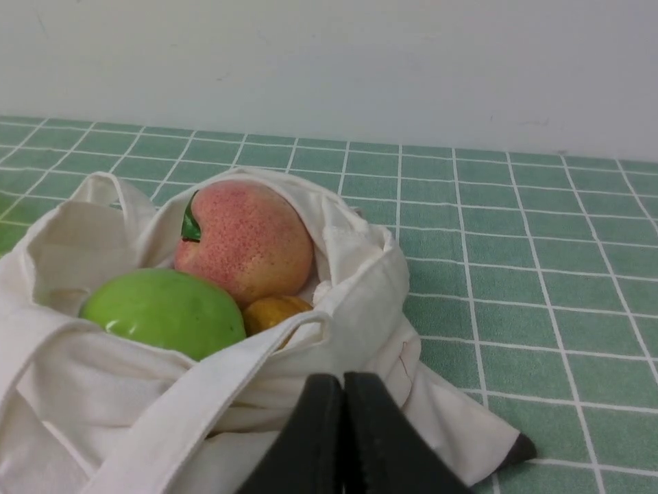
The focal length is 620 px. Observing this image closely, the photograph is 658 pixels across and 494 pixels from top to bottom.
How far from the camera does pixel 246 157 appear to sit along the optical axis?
56.3 centimetres

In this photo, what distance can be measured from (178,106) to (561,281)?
370 mm

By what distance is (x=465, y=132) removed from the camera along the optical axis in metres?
0.587

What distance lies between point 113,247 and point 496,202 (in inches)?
12.31

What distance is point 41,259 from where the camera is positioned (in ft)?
1.011

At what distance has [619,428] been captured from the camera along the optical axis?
9.8 centimetres

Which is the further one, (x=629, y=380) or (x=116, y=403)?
(x=629, y=380)

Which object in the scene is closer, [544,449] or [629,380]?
[544,449]

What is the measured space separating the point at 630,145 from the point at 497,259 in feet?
0.770

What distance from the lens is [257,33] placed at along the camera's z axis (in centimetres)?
53.3

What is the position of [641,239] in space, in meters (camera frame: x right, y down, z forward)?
(0.241, -0.005, 0.489)

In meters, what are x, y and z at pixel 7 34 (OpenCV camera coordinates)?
(-0.284, -0.187, 0.543)

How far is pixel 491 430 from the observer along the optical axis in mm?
305

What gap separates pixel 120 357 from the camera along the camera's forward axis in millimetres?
245

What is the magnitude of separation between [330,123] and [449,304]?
252 mm

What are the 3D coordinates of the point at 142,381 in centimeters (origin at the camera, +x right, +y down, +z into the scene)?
(-7.4, 5.3, 24.3)

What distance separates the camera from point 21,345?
231 millimetres

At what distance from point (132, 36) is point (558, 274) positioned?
401 millimetres

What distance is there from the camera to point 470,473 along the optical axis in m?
0.286

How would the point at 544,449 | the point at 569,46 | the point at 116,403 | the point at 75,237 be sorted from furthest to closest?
the point at 569,46 → the point at 75,237 → the point at 116,403 → the point at 544,449

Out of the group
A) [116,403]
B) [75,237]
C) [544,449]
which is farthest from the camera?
[75,237]

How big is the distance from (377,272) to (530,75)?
31.7 cm
